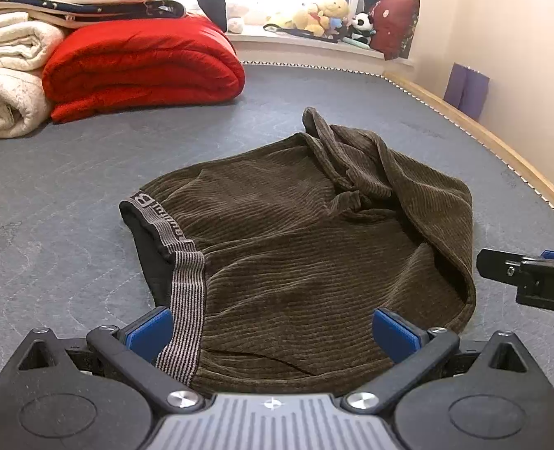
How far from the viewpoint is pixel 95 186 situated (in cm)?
48.2

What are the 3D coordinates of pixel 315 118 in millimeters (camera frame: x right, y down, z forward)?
(83, -229, 634)

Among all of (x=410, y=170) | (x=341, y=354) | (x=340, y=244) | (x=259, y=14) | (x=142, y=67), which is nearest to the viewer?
(x=341, y=354)

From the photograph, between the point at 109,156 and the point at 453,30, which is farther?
the point at 453,30

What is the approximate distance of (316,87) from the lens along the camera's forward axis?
1.08 m

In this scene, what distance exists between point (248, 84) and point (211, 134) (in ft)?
1.47

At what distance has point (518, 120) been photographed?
3.352 ft

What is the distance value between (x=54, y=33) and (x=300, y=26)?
1181mm

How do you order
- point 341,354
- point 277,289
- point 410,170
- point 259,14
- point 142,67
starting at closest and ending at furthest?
point 341,354, point 277,289, point 410,170, point 142,67, point 259,14

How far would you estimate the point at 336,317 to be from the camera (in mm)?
333

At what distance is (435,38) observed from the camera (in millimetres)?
1305

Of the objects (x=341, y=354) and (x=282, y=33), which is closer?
(x=341, y=354)

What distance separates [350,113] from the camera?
893 millimetres

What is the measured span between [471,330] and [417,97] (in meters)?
1.20

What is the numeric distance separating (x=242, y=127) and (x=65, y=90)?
1.715 feet

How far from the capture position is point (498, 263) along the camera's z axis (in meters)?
0.15

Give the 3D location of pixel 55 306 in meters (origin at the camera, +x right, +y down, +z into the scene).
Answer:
(-0.270, 0.096, 0.294)

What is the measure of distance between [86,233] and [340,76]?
1.28m

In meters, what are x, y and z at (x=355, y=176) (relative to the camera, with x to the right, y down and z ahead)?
(0.123, -0.077, 0.468)

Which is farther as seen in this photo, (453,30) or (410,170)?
(453,30)

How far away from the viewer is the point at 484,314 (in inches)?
14.03

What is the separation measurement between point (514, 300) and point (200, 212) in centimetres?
51.3

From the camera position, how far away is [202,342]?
0.927ft
